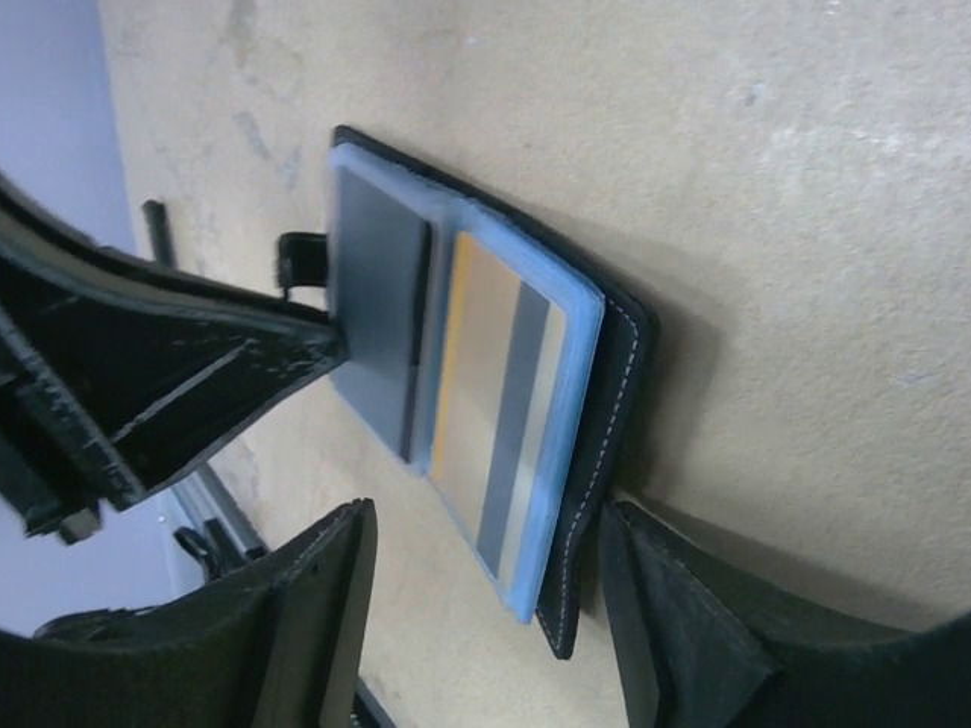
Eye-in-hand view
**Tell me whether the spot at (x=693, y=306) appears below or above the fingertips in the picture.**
Above.

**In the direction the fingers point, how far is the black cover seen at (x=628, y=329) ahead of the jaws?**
Roughly 2.2 cm.

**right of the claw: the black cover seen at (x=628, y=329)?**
Yes.

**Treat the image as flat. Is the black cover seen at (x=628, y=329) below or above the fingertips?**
Above.

